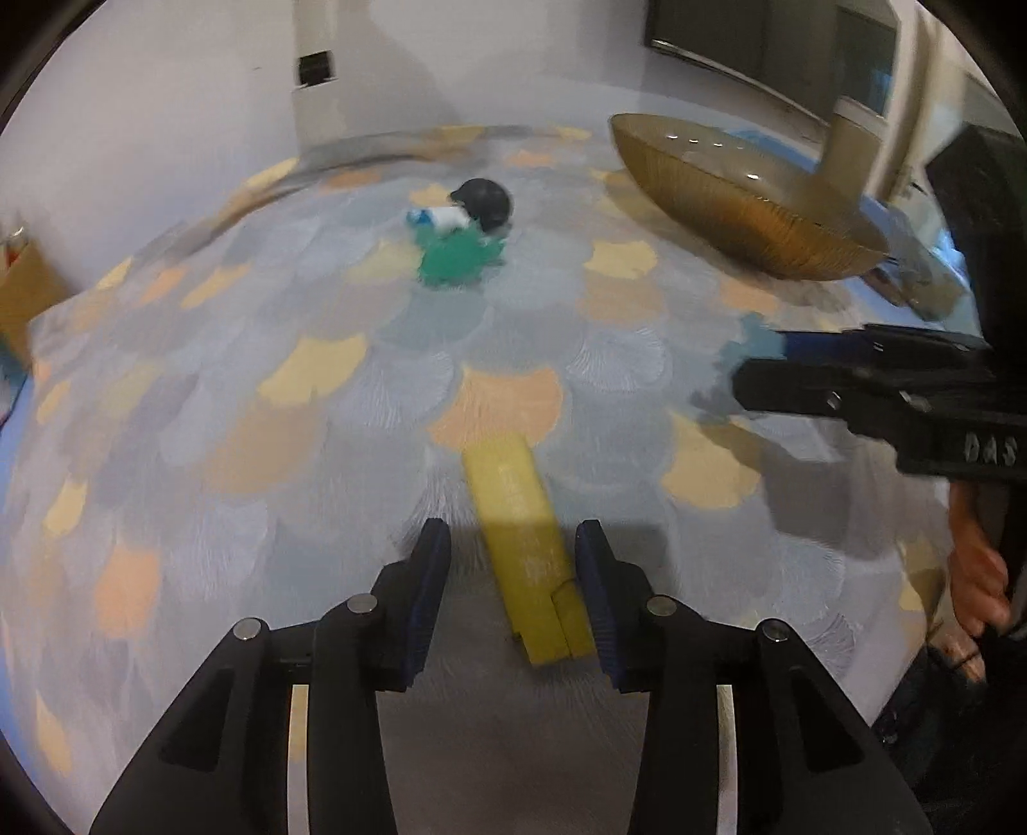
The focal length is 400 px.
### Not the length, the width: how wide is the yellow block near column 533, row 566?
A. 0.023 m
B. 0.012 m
A

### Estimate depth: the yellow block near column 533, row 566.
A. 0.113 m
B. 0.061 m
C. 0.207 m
A

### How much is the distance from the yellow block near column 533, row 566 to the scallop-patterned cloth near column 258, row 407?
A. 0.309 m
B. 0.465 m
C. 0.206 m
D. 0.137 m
D

